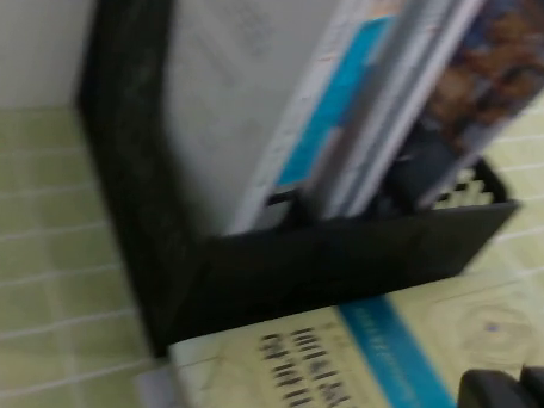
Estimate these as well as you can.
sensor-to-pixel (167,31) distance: 44.8cm
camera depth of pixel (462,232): 52.6cm
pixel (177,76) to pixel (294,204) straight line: 10.7cm
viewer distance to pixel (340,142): 43.9cm
